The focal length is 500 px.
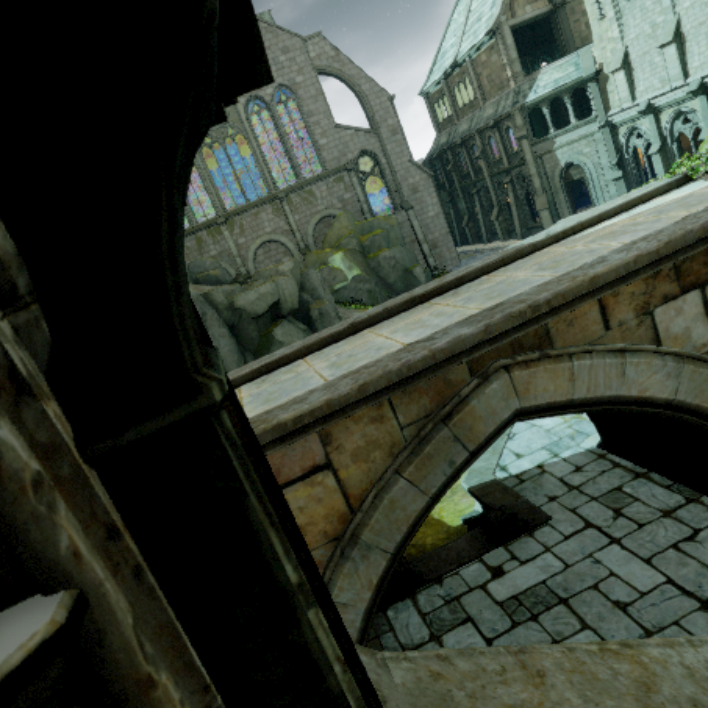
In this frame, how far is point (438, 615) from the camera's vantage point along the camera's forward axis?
8922mm

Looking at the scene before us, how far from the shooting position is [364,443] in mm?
6124

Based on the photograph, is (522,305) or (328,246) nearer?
(522,305)

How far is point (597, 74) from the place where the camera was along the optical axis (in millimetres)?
32972

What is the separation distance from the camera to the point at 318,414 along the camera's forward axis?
18.9ft

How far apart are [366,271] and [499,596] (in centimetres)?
2809

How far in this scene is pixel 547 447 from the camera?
41.3 feet

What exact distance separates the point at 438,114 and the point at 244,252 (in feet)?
78.5

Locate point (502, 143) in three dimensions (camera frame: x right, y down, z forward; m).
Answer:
(10.86, -15.75, 38.25)

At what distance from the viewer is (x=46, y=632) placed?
487 millimetres

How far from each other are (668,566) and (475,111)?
1594 inches

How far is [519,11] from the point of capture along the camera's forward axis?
116 feet

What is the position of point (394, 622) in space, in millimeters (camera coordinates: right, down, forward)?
(685, 4785, 9067)

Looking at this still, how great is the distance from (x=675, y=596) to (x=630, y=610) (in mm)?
664

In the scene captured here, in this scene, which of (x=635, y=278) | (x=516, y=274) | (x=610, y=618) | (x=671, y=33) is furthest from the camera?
(x=671, y=33)

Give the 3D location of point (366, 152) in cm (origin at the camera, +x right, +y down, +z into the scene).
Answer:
(82, -1559, 3867)

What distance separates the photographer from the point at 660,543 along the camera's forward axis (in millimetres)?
8812

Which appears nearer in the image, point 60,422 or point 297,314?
point 60,422

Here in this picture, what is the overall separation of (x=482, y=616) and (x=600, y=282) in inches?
226

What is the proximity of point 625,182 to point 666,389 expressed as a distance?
108ft

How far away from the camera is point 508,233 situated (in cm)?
4235

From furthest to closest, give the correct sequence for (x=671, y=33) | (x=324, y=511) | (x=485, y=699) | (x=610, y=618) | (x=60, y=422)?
(x=671, y=33) > (x=610, y=618) > (x=324, y=511) > (x=485, y=699) > (x=60, y=422)

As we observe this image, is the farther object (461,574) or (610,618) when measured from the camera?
(461,574)
